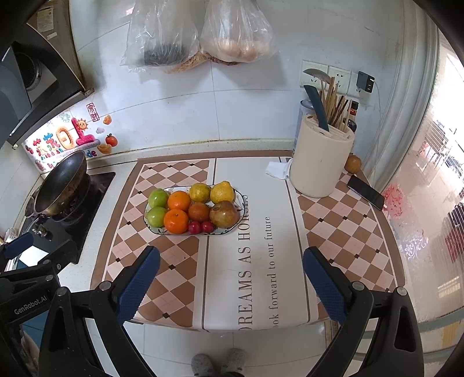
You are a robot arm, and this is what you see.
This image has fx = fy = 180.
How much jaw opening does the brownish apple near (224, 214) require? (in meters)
0.063 meters
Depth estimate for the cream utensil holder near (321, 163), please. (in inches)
15.9 inches
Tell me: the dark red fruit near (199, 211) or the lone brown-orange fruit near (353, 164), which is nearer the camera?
The dark red fruit
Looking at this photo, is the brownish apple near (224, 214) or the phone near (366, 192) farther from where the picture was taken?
The phone
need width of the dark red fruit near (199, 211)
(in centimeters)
5.1 centimeters
